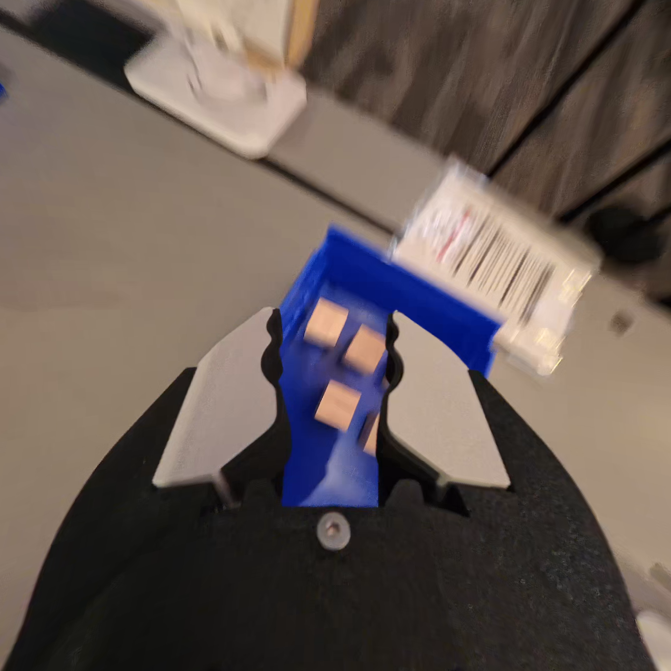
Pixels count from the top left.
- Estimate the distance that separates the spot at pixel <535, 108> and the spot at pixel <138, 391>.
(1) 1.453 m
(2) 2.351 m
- 2
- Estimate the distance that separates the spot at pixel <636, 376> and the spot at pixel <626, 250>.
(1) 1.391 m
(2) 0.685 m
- 1
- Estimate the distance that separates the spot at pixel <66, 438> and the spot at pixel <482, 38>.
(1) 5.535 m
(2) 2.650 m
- 2
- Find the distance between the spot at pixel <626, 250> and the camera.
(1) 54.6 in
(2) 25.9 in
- 1
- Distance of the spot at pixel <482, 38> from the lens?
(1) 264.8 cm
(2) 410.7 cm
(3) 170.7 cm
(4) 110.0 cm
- 3
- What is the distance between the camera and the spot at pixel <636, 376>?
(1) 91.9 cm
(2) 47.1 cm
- 2
